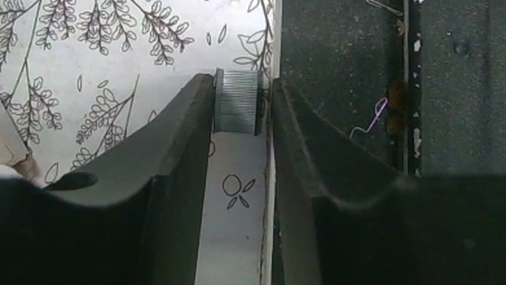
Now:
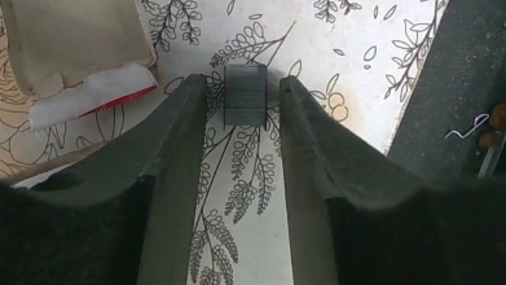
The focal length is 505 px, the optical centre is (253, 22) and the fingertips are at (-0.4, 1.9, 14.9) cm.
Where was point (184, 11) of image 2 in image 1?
[42, 101]
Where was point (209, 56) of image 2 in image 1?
[73, 135]
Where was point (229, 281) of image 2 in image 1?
out of view
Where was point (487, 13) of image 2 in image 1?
out of view
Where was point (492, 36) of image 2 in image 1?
[361, 17]
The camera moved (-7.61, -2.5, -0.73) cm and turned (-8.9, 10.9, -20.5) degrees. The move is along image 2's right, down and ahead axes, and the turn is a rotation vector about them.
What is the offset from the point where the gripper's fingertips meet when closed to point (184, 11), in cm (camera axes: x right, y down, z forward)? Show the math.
Same point in image 1: (42, 101)
Lens distortion: small
Without the rotation = (42, 101) rotated by (8.9, -10.9, 20.5) degrees = (-82, -78)
Disparity in x = -82 - 184 = -266 px
Pixels from centre = -82 - 253 = -335 px
Depth = (focal length × move right - pixels from centre × move ahead) / disparity = (505 × (-7.61) - (-335) × (-0.73)) / (-266) = (-3843.05 - 244.55) / (-266) = -4087.6 / (-266) = 15.4 cm
Right of the camera = (x - centre x) × depth / focal length = (184 - 253) × 15.4 / 505 = -2.1 cm
Down from the camera = (y - centre y) × depth / focal length = (11 - 22) × 15.4 / 505 = -0.3 cm
From the fingertips = (right, down, depth) - fingertips = (-2.1, -0.3, 15.4) - (-0.4, 1.9, 14.9) = (-1.7, -2.2, 0.5) cm
Between the fingers? no
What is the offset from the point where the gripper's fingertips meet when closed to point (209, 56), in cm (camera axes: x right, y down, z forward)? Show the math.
Same point in image 1: (73, 135)
Lens distortion: small
Without the rotation = (73, 135) rotated by (8.9, -10.9, 20.5) degrees = (-57, -30)
Disparity in x = -57 - 209 = -266 px
Pixels from centre = -57 - 253 = -310 px
Depth = (focal length × move right - pixels from centre × move ahead) / disparity = (505 × (-7.61) - (-310) × (-0.73)) / (-266) = (-3843.05 - 226.3) / (-266) = -4069.35 / (-266) = 15.3 cm
Right of the camera = (x - centre x) × depth / focal length = (209 - 253) × 15.3 / 505 = -1.3 cm
Down from the camera = (y - centre y) × depth / focal length = (56 - 22) × 15.3 / 505 = 1.0 cm
From the fingertips = (right, down, depth) - fingertips = (-1.3, 1.0, 15.3) - (-0.4, 1.9, 14.9) = (-0.9, -0.9, 0.4) cm
Between the fingers? maybe
